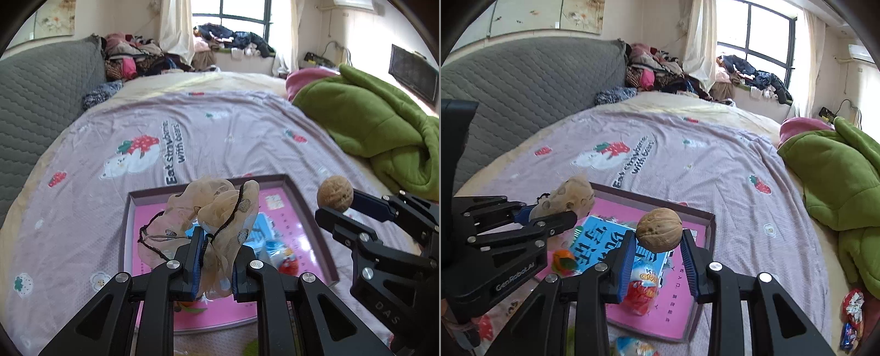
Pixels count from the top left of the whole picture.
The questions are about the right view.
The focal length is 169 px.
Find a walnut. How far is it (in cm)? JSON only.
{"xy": [658, 229], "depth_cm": 10.8}
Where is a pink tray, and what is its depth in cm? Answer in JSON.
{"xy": [711, 227], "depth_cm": 28.8}
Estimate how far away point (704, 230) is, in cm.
30.0
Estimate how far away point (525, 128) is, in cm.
59.6
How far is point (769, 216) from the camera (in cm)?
32.7
